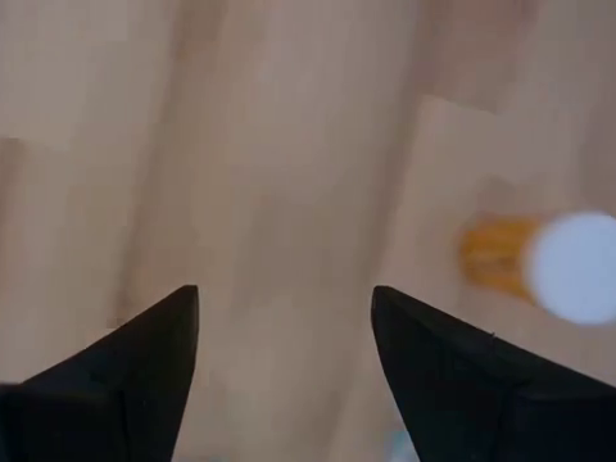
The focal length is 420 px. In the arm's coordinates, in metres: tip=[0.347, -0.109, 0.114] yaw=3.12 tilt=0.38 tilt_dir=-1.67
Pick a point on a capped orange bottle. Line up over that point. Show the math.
Capped orange bottle: pixel (558, 262)
Spot straight below the gripper: (264, 275)
Gap right in the picture ≈ 0.119 m
Gap up in the picture ≈ 0.009 m
Picture right, in the arm's axes = (cos(yaw), sin(yaw)) = (cos(3.12), sin(3.12)) = (-1.000, 0.022)
Picture up, in the arm's axes = (-sin(yaw), cos(yaw)) = (-0.022, -1.000)
Move = gap right × picture right + gap up × picture up = 0.119 × (-1.000, 0.022) + 0.009 × (-0.022, -1.000) = (-0.119, -0.006) m
New position = tip + move = (0.347, -0.109) + (-0.119, -0.006) = (0.228, -0.115) m
Length of the move = √((-0.119)² + (-0.006)²) = 0.119 m
Lined up before the move (within 0.02 m)? 0.119 ≥ 0.02, so no
